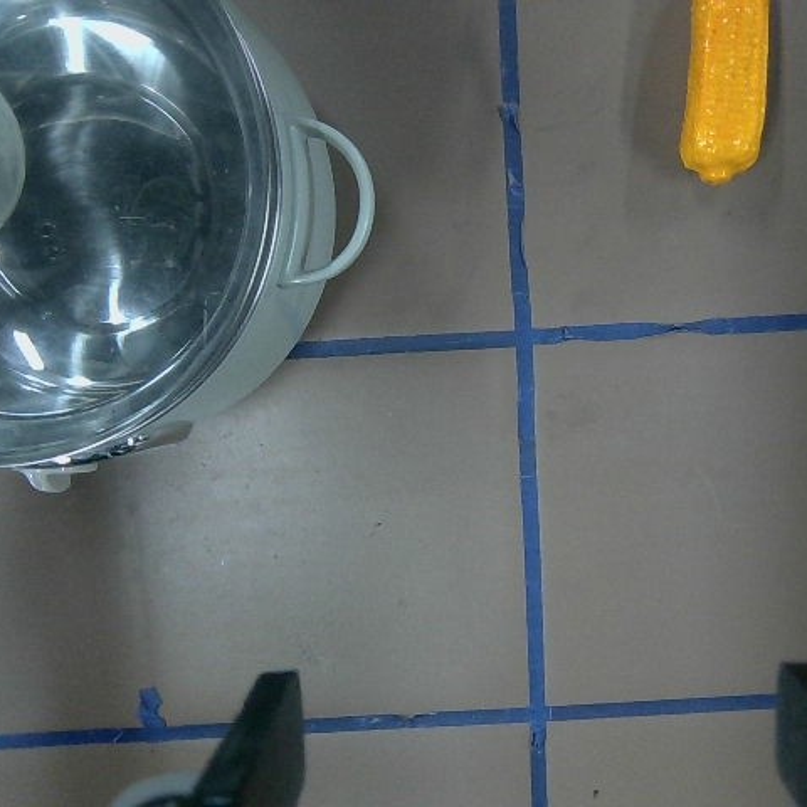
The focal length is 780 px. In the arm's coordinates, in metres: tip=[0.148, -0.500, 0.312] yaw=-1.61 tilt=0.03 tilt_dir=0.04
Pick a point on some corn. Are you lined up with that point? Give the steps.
Corn: at (732, 29)
Where the gripper would land: (499, 466)
Error right in the picture ≈ 0.125 m
Error up in the picture ≈ 0.236 m
Picture right, in the arm's axes = (cos(yaw), sin(yaw)) = (cos(-1.61), sin(-1.61)) = (-0.039, -0.999)
Picture up, in the arm's axes = (-sin(yaw), cos(yaw)) = (0.999, -0.039)
Move = error right × picture right + error up × picture up = 0.125 × (-0.039, -0.999) + 0.236 × (0.999, -0.039) = (0.231, -0.134) m
Target = tip + move = (0.148, -0.500) + (0.231, -0.134) = (0.379, -0.634) m
Distance to move = √(0.231² + (-0.134)²) = 0.267 m
Lined up (within 0.02 m)? 0.267 ≥ 0.02, so no
